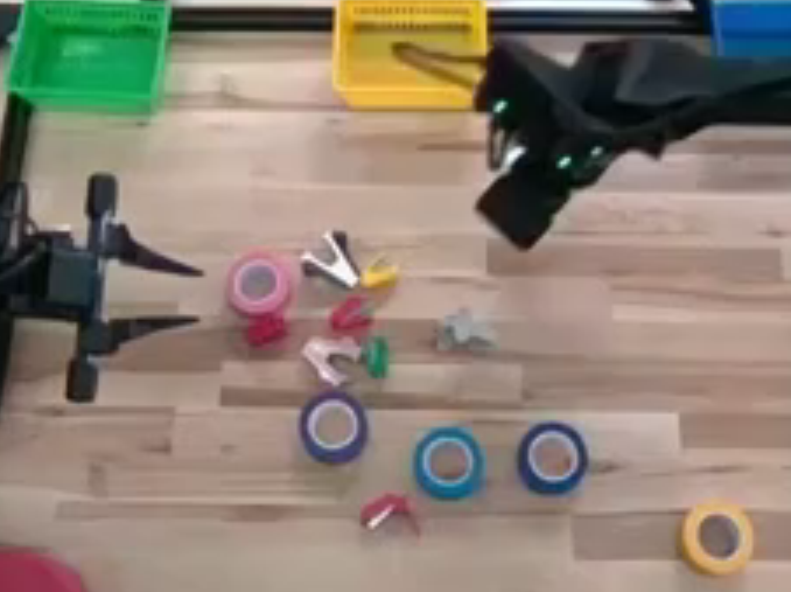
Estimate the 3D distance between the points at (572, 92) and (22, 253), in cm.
44.4
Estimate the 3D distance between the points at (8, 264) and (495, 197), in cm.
39.7
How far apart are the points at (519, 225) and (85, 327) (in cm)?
36.4
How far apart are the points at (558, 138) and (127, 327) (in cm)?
38.2
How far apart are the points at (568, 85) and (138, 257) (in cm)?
37.0
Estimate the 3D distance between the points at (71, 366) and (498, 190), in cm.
37.5
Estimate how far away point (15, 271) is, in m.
0.87
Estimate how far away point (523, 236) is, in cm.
95.3
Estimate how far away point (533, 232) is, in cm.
95.7
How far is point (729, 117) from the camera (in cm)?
78.6
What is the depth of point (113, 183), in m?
0.89
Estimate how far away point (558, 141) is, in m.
0.93
